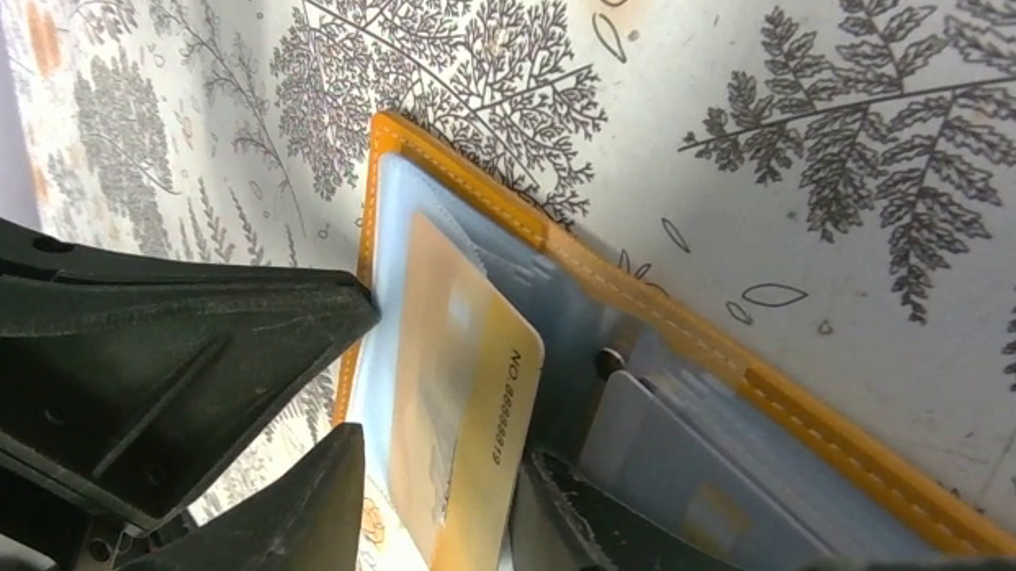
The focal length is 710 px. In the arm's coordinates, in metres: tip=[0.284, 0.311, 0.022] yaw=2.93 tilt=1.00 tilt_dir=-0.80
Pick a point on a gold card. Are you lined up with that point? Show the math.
Gold card: at (468, 370)
Spot straight below the gripper: (455, 432)
Error right in the picture ≈ 0.004 m
Error up in the picture ≈ 0.015 m
Picture right, in the arm's axes = (cos(yaw), sin(yaw)) = (cos(2.93), sin(2.93)) = (-0.978, 0.210)
Picture up, in the arm's axes = (-sin(yaw), cos(yaw)) = (-0.210, -0.978)
Move = error right × picture right + error up × picture up = 0.004 × (-0.978, 0.210) + 0.015 × (-0.210, -0.978) = (-0.007, -0.014) m
New position = tip + move = (0.284, 0.311) + (-0.007, -0.014) = (0.277, 0.297) m
Distance to move = √((-0.007)² + (-0.014)²) = 0.016 m
Lined up (within 0.02 m)? 0.016 < 0.02, so yes
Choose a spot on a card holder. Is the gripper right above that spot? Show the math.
Card holder: at (583, 303)
Spot straight below the gripper: (455, 432)
Error right in the picture ≈ 0.024 m
Error up in the picture ≈ 0.034 m
Picture right, in the arm's axes = (cos(yaw), sin(yaw)) = (cos(2.93), sin(2.93)) = (-0.978, 0.210)
Picture up, in the arm's axes = (-sin(yaw), cos(yaw)) = (-0.210, -0.978)
Move = error right × picture right + error up × picture up = 0.024 × (-0.978, 0.210) + 0.034 × (-0.210, -0.978) = (-0.031, -0.028) m
New position = tip + move = (0.284, 0.311) + (-0.031, -0.028) = (0.253, 0.283) m
Distance to move = √((-0.031)² + (-0.028)²) = 0.042 m
Lined up (within 0.02 m)? 0.042 ≥ 0.02, so no
